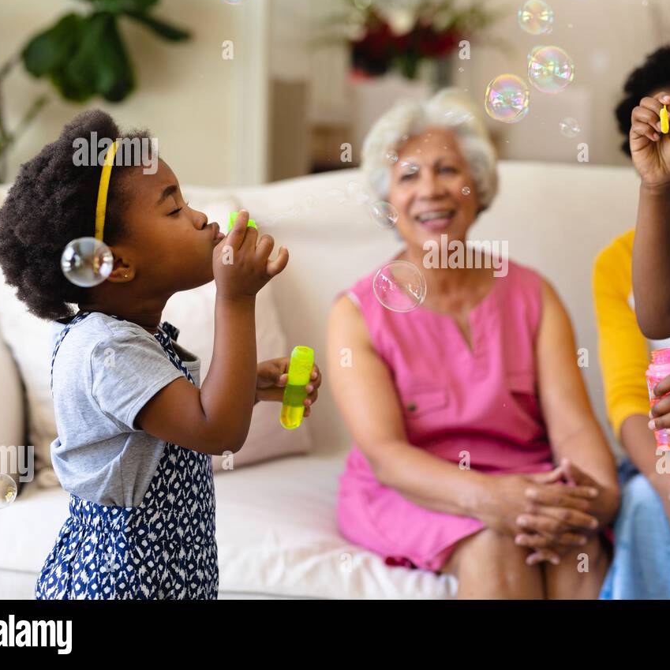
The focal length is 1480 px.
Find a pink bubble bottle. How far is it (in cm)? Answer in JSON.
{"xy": [653, 377], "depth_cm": 149.7}
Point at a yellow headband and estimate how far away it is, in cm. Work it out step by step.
Pixel: (103, 191)
Edges: (96, 239), (114, 140)
Size in the image = sqrt((114 - 96)**2 + (239 - 140)**2) = 101 px
True size ~ 10.5 cm
Distance = focal length * true size / size in the image = 1480 * 10.5 / 101 = 153.9 cm
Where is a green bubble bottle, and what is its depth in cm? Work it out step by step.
Pixel: (297, 387)
Edges: (288, 428), (304, 346)
Size in the image = sqrt((304 - 288)**2 + (428 - 346)**2) = 84 px
True size ~ 9.1 cm
Distance = focal length * true size / size in the image = 1480 * 9.1 / 84 = 160.3 cm
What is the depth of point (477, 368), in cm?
226.0
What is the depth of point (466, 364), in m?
2.260
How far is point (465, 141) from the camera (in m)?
2.420
